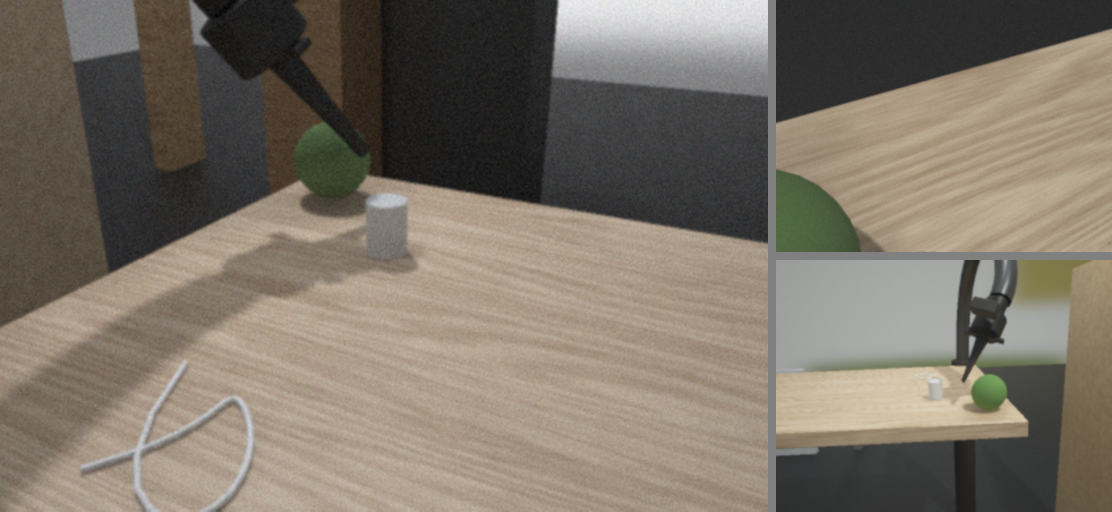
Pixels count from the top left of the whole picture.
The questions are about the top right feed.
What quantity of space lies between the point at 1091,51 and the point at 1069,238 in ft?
0.43

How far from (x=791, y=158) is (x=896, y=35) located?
3.357 feet

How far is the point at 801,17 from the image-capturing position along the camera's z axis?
1.09 m

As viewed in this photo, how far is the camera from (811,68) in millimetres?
1024

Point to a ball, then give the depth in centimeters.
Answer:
[778,242], 9.9 centimeters

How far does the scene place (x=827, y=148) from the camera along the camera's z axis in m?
0.18

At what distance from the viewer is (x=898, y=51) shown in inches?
44.60

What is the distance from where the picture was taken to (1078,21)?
1431mm

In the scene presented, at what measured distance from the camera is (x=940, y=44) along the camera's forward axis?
119.3 centimetres

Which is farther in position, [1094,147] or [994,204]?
[1094,147]

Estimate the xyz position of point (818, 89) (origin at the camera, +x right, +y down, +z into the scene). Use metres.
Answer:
(-0.317, -0.092, 1.003)

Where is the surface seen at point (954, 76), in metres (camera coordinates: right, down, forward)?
(0.005, -0.028, 0.225)

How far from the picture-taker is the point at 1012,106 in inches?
8.96

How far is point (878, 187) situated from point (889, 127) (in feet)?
0.10

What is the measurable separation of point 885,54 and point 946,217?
0.97 meters

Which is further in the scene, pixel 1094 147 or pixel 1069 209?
pixel 1094 147

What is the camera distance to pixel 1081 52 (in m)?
0.27
